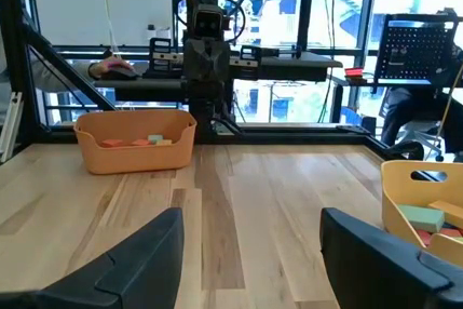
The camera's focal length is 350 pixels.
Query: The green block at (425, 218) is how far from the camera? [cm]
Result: 41.9
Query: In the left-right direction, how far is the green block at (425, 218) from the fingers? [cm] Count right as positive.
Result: +23.2
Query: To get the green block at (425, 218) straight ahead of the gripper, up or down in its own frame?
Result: down
